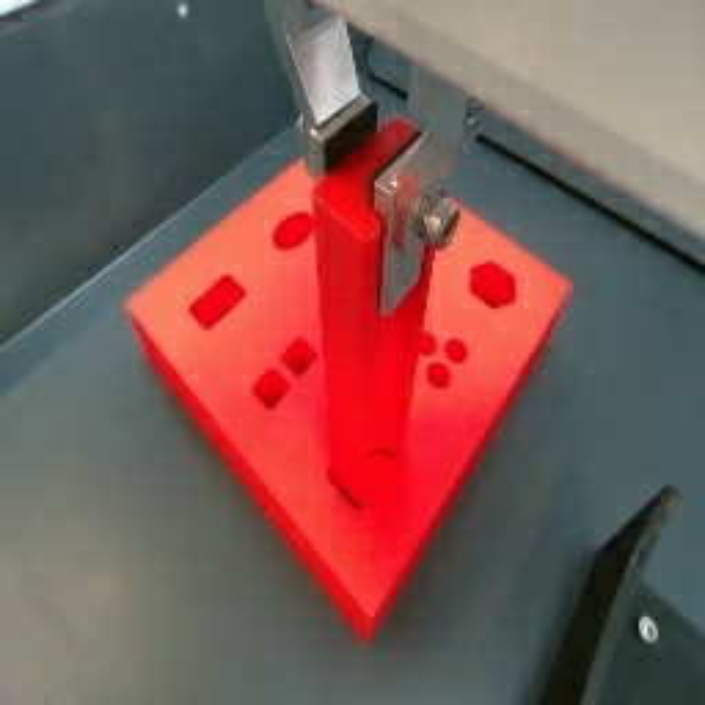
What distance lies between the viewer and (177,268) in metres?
0.309

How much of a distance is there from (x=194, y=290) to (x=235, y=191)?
0.161 m

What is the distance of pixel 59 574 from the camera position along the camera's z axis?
25.8 cm

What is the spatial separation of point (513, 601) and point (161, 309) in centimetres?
26.5

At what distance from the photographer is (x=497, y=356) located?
0.908 feet

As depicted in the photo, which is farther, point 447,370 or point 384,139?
point 447,370

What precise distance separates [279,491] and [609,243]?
0.355 meters

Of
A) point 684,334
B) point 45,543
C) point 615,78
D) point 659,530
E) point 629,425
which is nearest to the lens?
point 615,78

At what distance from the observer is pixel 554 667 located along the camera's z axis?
23.4 cm

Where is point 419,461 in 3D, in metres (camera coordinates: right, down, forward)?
(0.042, 0.046, 0.242)

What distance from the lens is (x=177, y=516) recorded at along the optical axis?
276 mm

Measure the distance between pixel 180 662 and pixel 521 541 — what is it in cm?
21.1

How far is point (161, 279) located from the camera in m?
0.304

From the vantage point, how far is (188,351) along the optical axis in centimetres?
27.6

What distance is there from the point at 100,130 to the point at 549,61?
37.7 cm

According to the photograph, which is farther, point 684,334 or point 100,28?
point 684,334

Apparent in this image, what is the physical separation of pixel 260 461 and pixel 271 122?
327 mm

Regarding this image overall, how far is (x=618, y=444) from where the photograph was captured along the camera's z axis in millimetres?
303

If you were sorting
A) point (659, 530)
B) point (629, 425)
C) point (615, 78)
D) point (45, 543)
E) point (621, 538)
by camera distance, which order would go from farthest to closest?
point (629, 425) > point (45, 543) > point (621, 538) > point (659, 530) > point (615, 78)

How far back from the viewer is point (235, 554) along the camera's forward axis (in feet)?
0.871

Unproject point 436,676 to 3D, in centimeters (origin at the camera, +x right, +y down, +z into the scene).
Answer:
(5.1, 13.5, 23.6)

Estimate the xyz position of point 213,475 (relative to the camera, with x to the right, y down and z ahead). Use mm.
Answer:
(-89, 62, 290)
